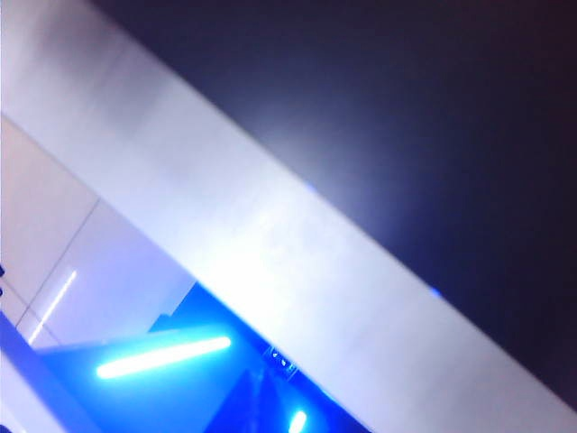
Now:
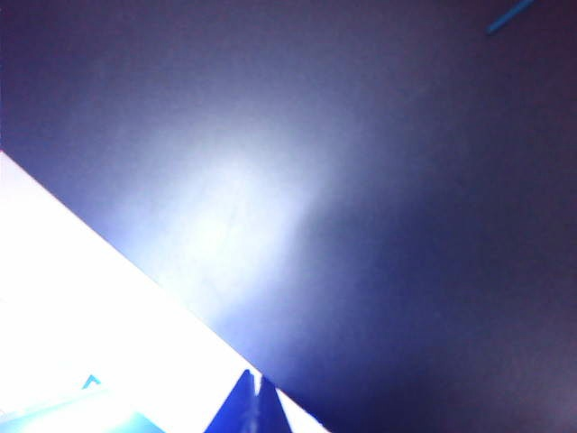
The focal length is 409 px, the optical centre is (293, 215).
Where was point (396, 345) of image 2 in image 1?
[491, 213]
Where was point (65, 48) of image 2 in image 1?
out of view
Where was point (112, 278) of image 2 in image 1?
[224, 194]
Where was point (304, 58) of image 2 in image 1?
out of view
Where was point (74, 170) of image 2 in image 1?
[235, 75]
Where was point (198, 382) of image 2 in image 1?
[292, 284]
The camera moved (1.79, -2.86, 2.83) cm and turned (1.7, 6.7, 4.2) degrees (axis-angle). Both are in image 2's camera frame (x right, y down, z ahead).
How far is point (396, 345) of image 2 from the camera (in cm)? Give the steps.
In image 1: (491, 213)
Lens distortion: small
Without the rotation = (491, 213) rotated by (-1.7, -6.7, -4.2) degrees = (435, 213)
Disparity in y = 213 - 345 = -132 px
Pixels from centre = 213 - 215 = -2 px
Depth = (focal length * move down - pixels from centre * move ahead) / disparity = (409 * (-2.86) - (-2) * 2.83) / (-132) = (-1169.74 - (-5.66)) / (-132) = -1164.08 / (-132) = 8.8 cm
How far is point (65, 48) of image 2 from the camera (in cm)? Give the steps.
In image 1: out of view, so can't triangulate
Depth ≈ 10.8 cm
